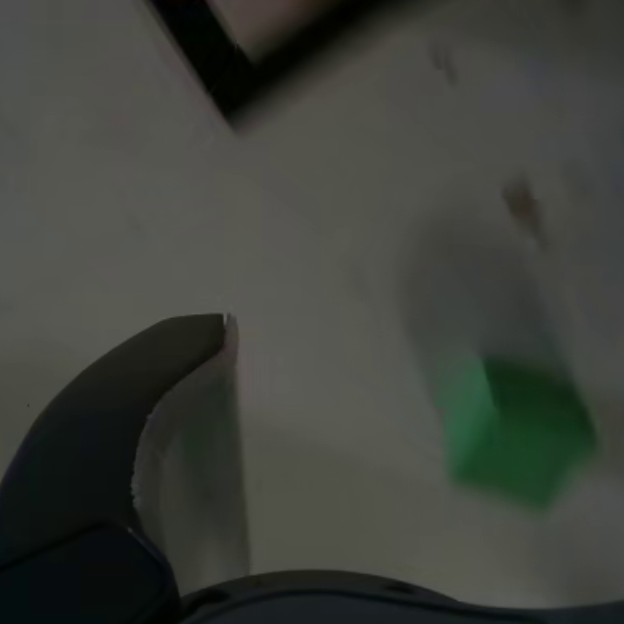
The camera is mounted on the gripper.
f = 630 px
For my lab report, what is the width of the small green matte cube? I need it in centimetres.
Approximately 6.1 cm
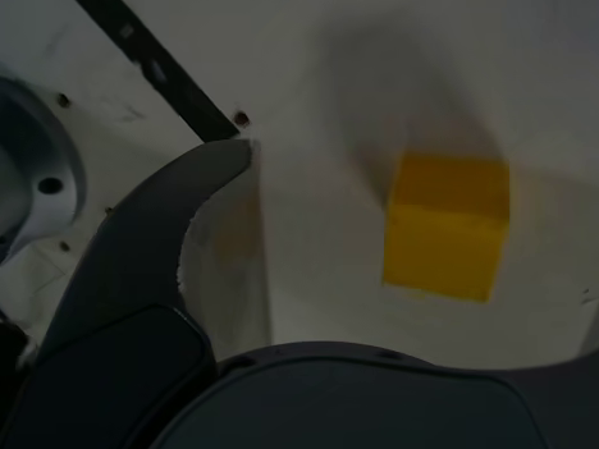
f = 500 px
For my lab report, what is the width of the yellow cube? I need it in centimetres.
Approximately 3.8 cm
